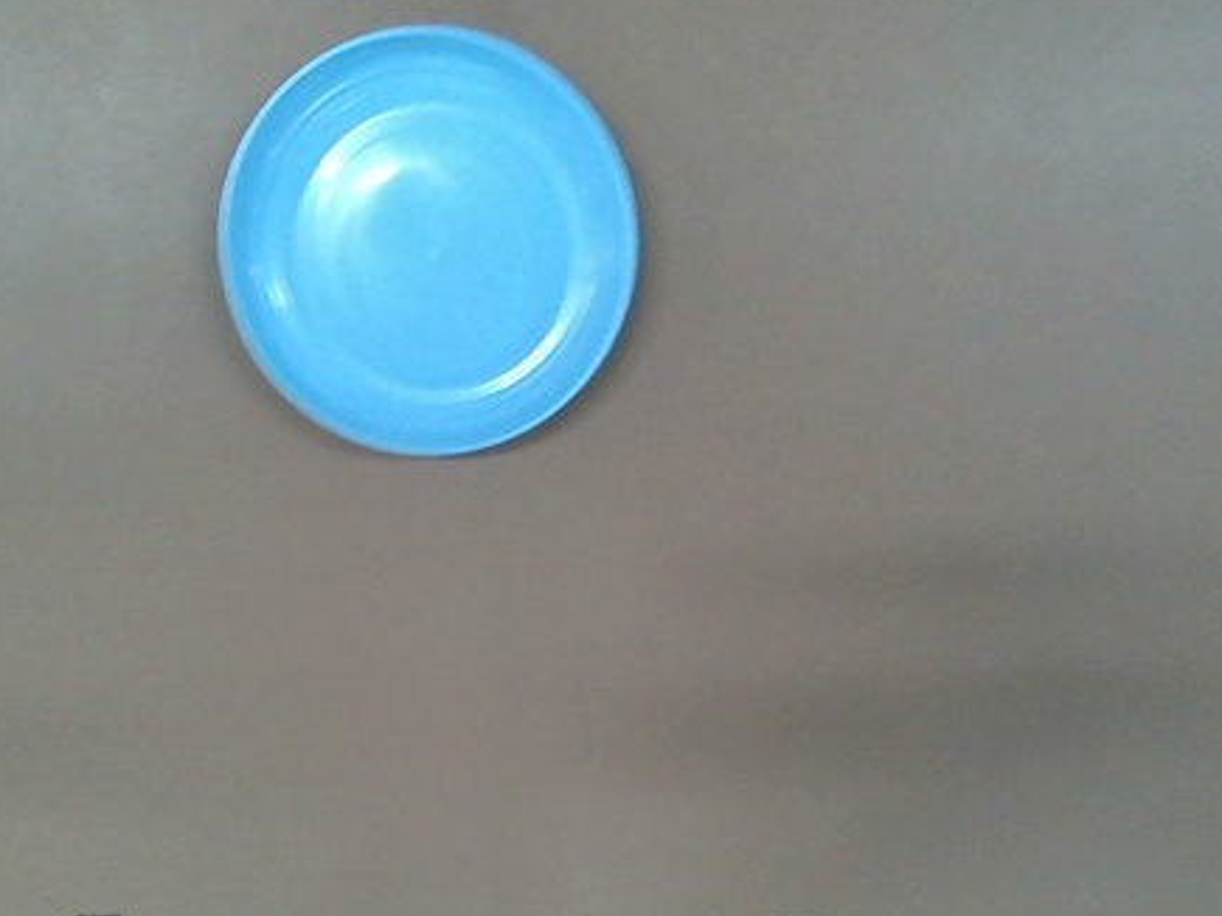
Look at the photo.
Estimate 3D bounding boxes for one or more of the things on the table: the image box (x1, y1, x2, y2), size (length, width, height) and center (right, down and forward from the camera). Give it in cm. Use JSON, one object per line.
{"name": "blue plate", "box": [219, 25, 638, 455], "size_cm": [19.7, 19.6, 2.1], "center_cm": [-9.0, -10.3, 54.3]}

